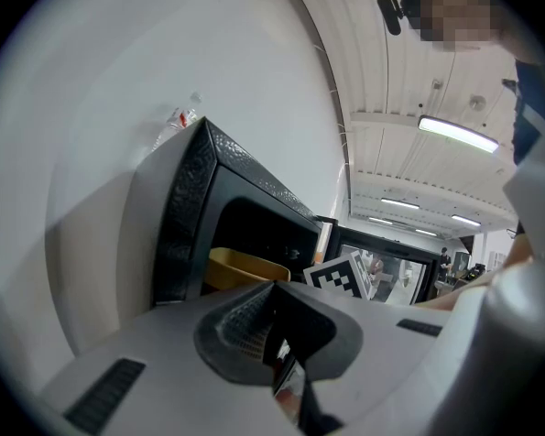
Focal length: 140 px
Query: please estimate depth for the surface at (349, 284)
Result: The depth is 142 mm.
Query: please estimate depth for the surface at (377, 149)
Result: The depth is 2145 mm.
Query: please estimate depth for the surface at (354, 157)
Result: The depth is 2673 mm.
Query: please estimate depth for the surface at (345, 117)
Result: The depth is 1563 mm.
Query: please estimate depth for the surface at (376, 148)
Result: The depth is 2139 mm.
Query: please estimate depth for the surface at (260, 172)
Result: The depth is 114 mm.
